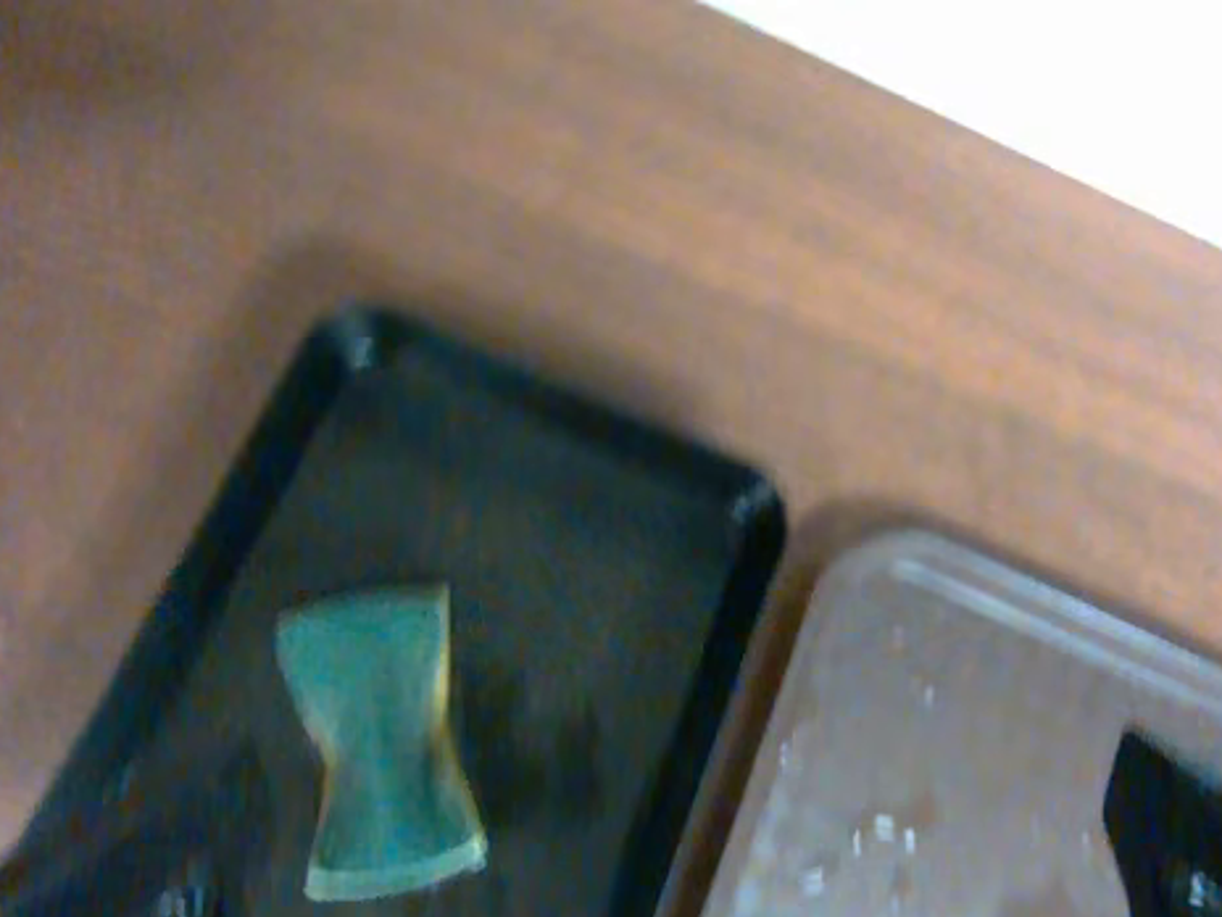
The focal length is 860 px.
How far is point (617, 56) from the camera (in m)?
0.41
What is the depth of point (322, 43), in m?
0.38
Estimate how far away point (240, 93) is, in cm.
36.3
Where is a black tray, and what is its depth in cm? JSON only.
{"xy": [433, 470], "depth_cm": 33.5}
